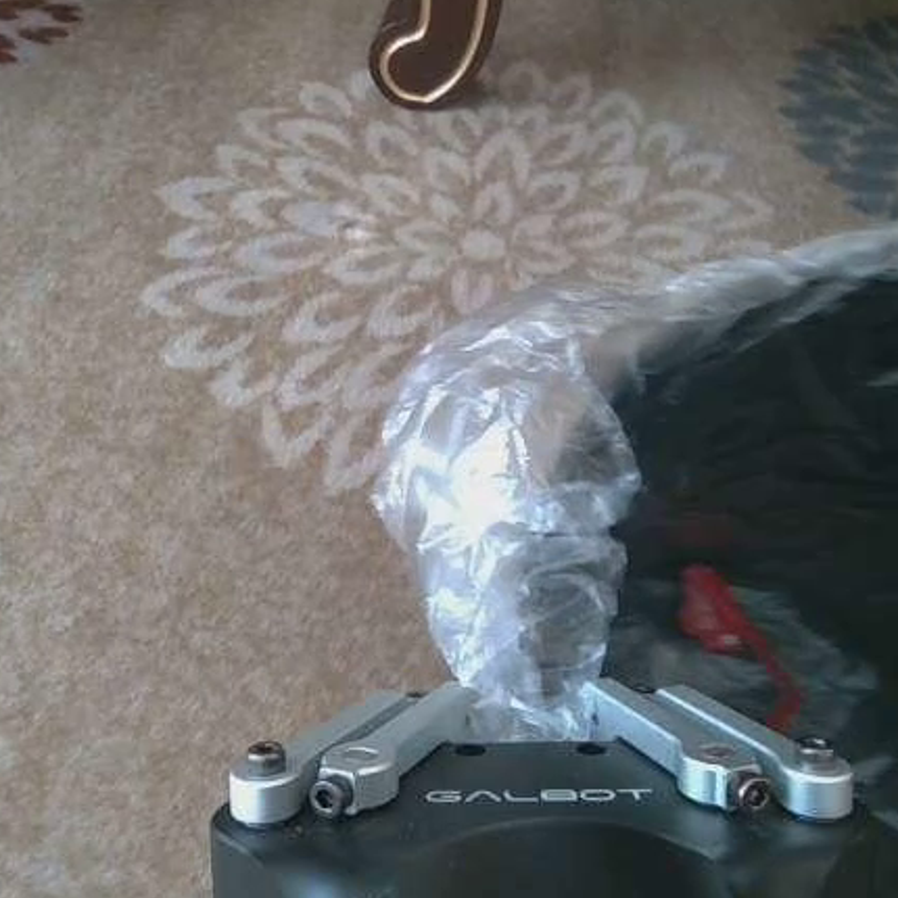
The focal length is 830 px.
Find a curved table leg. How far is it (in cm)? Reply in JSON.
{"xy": [435, 34], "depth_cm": 59.4}
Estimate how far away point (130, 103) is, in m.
0.618
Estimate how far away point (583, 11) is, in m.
0.734
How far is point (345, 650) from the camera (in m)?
0.418
